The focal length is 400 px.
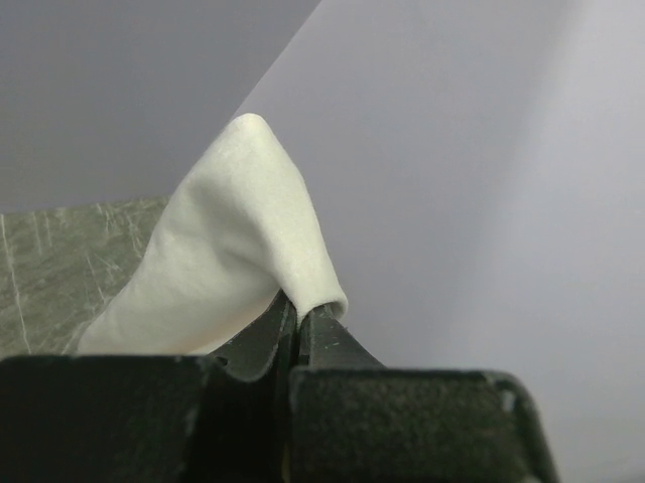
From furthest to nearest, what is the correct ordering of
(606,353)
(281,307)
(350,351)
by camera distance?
(606,353) > (281,307) > (350,351)

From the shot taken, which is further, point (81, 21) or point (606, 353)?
point (606, 353)

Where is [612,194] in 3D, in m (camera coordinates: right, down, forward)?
(0.415, -0.071, 0.557)

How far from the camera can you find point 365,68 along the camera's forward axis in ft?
2.20

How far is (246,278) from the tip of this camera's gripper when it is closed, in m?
0.02

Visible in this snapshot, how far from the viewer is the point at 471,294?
670mm

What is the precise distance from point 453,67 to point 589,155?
9.35 inches

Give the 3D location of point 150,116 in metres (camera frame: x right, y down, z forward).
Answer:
(-0.288, -0.216, 0.662)

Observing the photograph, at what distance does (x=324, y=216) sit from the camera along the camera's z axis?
0.76 meters

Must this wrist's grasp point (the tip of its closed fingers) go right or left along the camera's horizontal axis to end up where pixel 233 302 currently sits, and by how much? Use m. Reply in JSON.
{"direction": "left", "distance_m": 0.029}

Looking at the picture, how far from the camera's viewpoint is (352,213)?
2.418ft

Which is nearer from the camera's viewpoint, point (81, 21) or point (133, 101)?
point (81, 21)

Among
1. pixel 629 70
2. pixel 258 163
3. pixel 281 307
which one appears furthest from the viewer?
pixel 629 70

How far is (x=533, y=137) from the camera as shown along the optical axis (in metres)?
0.58

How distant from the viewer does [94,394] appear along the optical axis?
0.03 meters

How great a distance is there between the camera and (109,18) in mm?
473

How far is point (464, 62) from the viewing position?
1.978ft

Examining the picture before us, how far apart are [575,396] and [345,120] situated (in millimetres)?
601

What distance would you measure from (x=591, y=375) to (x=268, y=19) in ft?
2.53

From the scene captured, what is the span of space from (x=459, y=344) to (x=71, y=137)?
2.352 feet

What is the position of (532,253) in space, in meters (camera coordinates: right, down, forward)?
(0.332, 0.014, 0.615)

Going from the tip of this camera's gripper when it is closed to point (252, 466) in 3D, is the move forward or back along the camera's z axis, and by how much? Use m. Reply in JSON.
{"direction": "back", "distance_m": 0.089}

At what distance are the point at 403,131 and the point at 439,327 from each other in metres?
0.35

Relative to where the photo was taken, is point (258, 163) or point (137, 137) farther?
point (137, 137)

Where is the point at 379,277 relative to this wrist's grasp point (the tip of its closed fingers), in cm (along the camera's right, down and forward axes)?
(11.5, 4.4, 58.9)

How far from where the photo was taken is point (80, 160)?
2.108 ft

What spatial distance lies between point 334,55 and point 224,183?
2.069 feet
